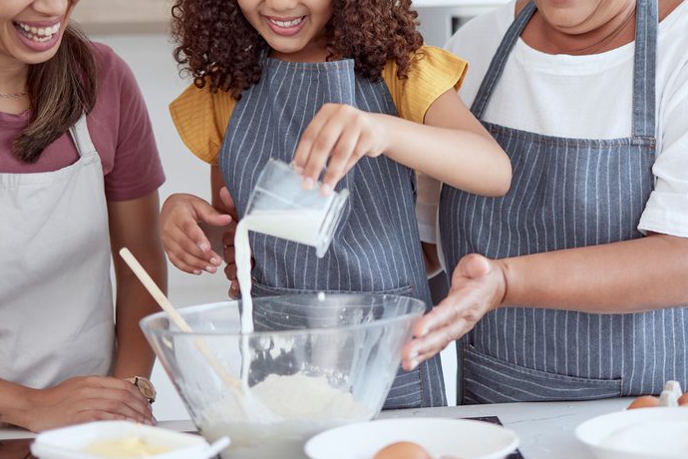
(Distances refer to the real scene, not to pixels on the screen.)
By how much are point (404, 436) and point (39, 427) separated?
1.62 ft

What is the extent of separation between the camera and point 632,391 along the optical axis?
1.34 metres

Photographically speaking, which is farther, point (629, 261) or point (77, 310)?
point (77, 310)

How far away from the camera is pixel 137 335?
1.58 meters

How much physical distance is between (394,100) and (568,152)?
0.24 meters

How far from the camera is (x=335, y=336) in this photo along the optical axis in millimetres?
966

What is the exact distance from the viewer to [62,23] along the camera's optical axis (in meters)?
1.41

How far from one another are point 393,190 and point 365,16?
0.24m

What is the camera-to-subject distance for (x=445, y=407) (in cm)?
133

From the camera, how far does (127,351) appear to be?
5.14ft

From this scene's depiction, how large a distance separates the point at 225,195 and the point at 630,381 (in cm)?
56

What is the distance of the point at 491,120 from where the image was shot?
1509 mm

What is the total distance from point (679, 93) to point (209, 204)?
602 mm

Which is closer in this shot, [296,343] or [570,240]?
[296,343]

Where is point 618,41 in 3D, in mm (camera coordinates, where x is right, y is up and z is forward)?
(360, 246, 1428)

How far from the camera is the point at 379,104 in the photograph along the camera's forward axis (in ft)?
4.68

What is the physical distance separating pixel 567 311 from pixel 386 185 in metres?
0.29

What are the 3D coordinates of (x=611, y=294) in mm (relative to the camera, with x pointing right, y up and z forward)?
(302, -74, 1243)

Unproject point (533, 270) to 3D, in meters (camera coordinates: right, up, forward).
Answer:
(0.21, -0.05, 1.21)

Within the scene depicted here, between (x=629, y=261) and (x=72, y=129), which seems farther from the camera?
(x=72, y=129)

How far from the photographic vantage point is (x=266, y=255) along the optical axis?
144 centimetres

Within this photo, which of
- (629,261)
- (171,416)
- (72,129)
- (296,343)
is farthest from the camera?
(171,416)

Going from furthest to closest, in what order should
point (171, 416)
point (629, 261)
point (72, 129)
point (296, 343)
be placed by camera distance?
point (171, 416) > point (72, 129) > point (629, 261) > point (296, 343)
